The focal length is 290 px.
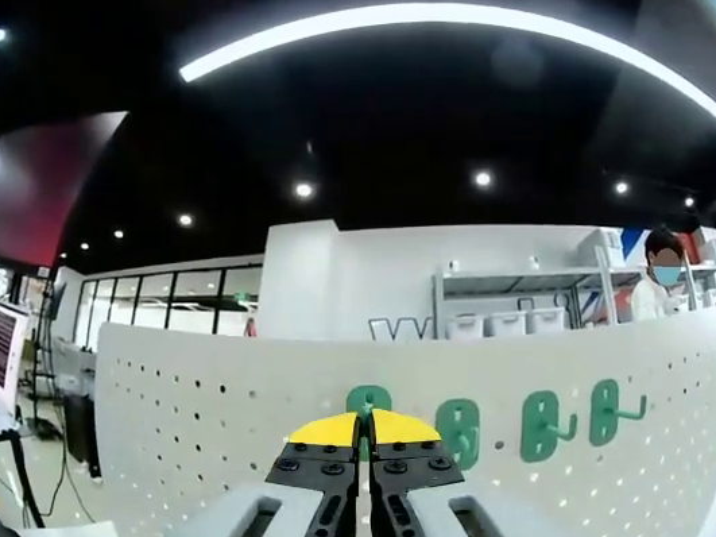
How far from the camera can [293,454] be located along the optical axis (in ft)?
0.224

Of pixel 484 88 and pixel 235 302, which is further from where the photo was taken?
pixel 235 302

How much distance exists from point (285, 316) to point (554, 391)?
258.6 cm

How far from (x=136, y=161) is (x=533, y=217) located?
179.85 inches

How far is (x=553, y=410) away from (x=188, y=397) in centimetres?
25.3

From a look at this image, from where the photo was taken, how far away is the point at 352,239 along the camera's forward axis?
299.9cm

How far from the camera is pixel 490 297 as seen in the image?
2478 millimetres

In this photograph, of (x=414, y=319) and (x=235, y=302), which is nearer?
(x=414, y=319)

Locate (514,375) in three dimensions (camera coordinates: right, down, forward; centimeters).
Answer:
(9.0, 6.1, 13.8)

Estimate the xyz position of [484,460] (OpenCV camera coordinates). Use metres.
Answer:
(0.072, 0.109, 0.124)

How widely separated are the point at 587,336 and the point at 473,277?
2022mm

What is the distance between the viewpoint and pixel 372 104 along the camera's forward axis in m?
2.017

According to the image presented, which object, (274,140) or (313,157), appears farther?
(313,157)

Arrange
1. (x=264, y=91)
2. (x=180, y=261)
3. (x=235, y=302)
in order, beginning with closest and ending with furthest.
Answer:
(x=264, y=91) < (x=235, y=302) < (x=180, y=261)

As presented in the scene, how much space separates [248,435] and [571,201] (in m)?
3.583

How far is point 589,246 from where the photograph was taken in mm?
2097

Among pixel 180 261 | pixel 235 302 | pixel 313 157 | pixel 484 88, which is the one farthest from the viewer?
pixel 180 261

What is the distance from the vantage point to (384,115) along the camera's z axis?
2.102m

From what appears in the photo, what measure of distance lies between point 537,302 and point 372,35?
268.6cm

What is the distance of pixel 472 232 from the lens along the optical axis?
2.773 m

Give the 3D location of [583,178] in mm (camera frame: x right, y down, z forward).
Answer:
(2392, -995, 2236)

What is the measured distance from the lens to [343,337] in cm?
262.0

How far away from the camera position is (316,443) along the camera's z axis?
7.7cm
